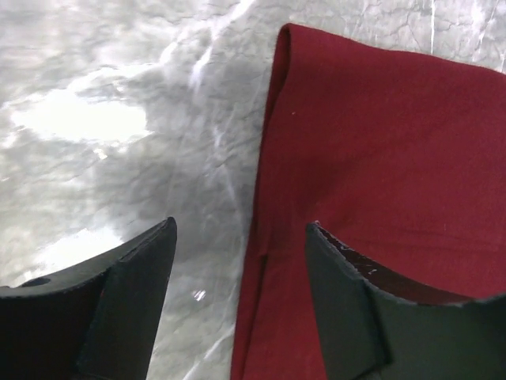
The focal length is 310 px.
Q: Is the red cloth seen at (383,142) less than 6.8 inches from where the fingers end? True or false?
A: true
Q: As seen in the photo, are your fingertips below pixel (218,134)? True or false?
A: true
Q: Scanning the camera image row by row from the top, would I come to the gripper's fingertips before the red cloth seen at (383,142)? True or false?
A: false
